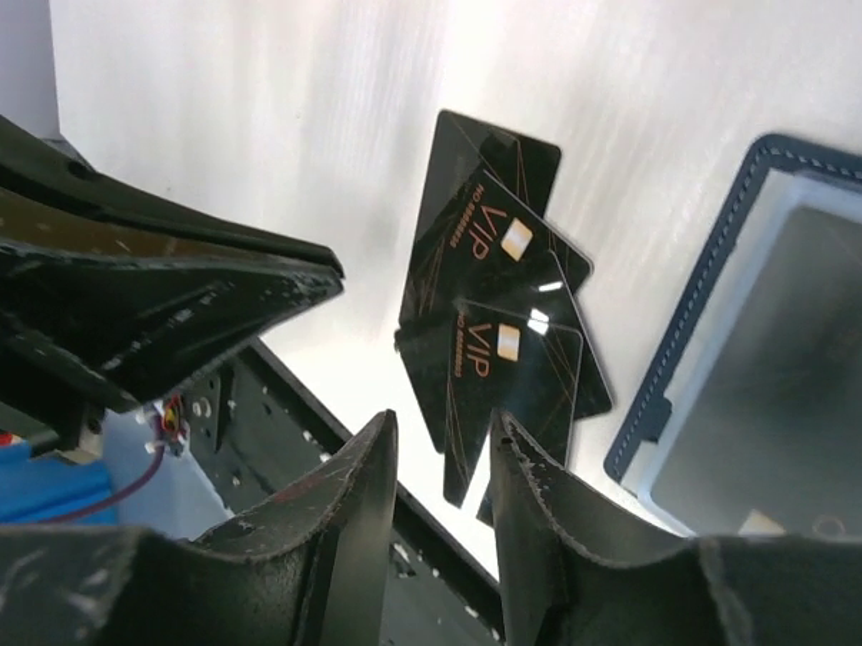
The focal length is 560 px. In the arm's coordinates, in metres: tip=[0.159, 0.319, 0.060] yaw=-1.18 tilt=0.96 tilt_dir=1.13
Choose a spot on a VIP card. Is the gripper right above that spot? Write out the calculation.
VIP card: pixel (468, 143)
Spot straight below the gripper: (547, 386)
Offset right in the image ≈ -0.034 m
Offset up in the image ≈ 0.078 m
Image right, in the arm's axes = (cos(yaw), sin(yaw)) = (cos(-1.18), sin(-1.18)) = (0.381, -0.925)
Image up, in the arm's axes = (-sin(yaw), cos(yaw)) = (0.925, 0.381)
Move = offset right * image right + offset up * image up = -0.034 * (0.381, -0.925) + 0.078 * (0.925, 0.381) = (0.059, 0.061) m
Target = tip + move = (0.159, 0.319) + (0.059, 0.061) = (0.218, 0.380) m
Distance to move = sqrt(0.059^2 + 0.061^2) = 0.085 m
Lined up (within 0.02 m)? 0.085 >= 0.02, so no
